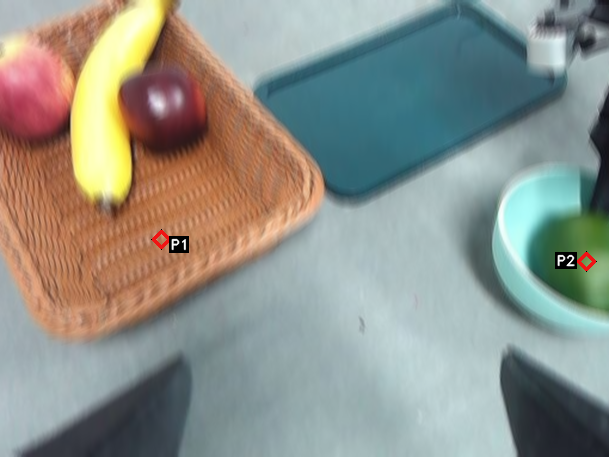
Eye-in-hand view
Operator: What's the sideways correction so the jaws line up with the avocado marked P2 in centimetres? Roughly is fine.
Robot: right: 15
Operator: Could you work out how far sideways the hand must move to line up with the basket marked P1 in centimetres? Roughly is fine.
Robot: left: 14
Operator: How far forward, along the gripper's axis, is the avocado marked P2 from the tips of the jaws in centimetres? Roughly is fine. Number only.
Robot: 22
